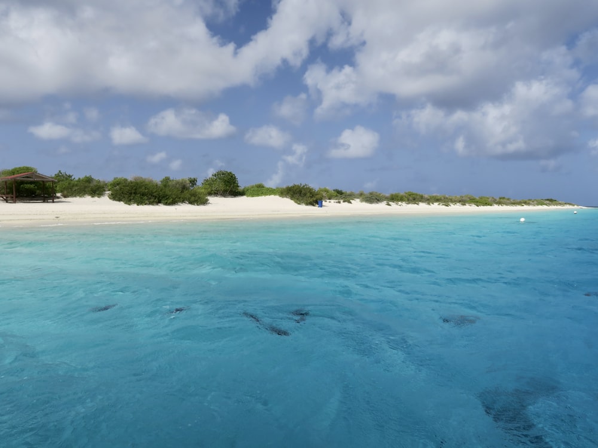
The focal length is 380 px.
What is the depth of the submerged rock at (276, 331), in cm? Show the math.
Endpoints: (267, 326), (288, 335)
Actual size ≈ 33.4 cm
Apparent size = √((288 − 267)² + (335 − 326)²) = 23 px
Distance from the camera = focal length × actual size ÷ apparent size = 380 × 33.4 ÷ 23 = 551.8 cm
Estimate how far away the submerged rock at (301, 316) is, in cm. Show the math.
Endpoints: (291, 313), (309, 313)
Actual size ≈ 29.2 cm
Apparent size = 309 − 291 = 18 px
Distance from the camera = focal length × actual size ÷ apparent size = 380 × 29.2 ÷ 18 = 616.4 cm
